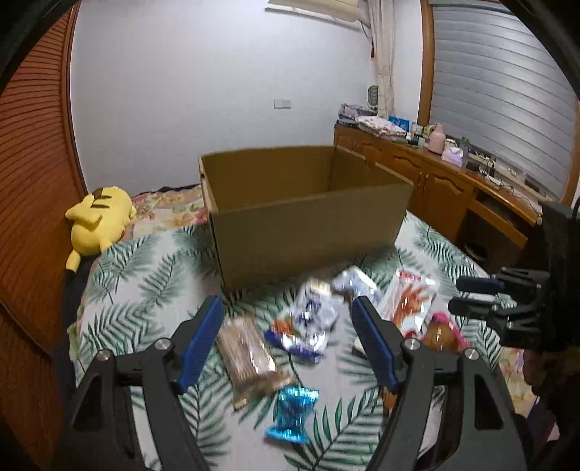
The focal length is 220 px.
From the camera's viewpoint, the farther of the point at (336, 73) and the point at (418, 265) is the point at (336, 73).
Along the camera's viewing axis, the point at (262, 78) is 1557 millimetres out.
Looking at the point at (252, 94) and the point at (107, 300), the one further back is the point at (252, 94).
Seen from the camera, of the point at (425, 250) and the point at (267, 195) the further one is the point at (267, 195).
